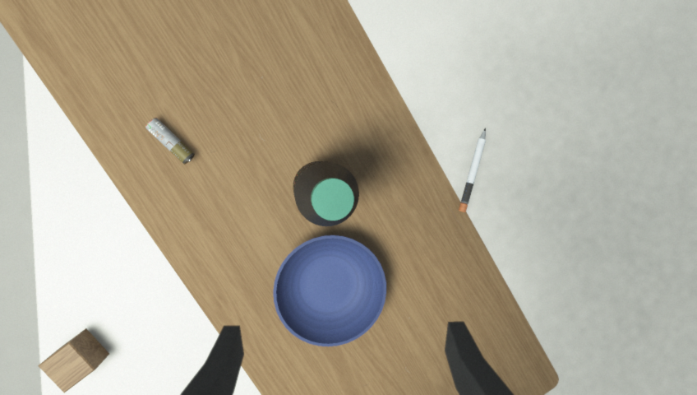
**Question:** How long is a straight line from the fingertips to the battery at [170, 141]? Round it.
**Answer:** 0.32 meters.

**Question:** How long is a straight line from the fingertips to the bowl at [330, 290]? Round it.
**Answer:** 0.30 meters.

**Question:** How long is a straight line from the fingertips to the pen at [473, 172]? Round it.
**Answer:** 0.34 meters.

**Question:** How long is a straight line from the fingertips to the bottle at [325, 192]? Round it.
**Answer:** 0.16 meters.

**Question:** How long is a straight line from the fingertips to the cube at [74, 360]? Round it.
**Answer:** 0.36 meters.

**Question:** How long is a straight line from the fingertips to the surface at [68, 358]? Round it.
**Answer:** 0.36 meters.

